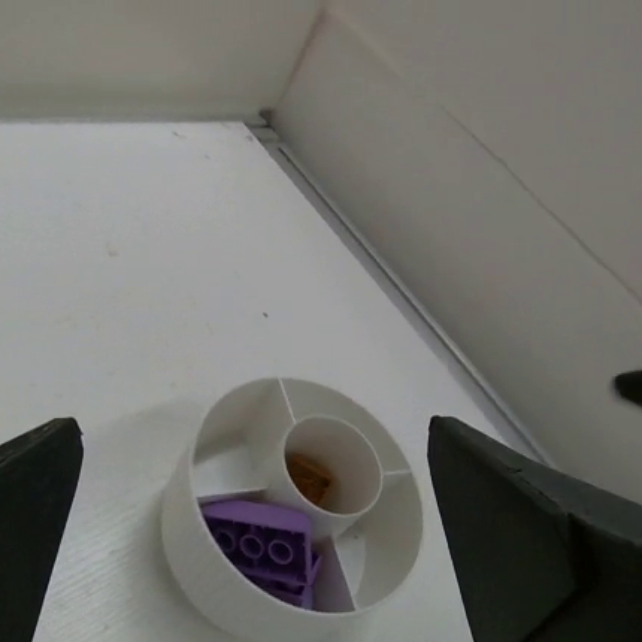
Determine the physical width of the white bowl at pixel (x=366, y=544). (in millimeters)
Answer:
Around 143 mm.
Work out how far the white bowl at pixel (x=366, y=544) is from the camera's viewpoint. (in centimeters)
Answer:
Around 39.8 cm.
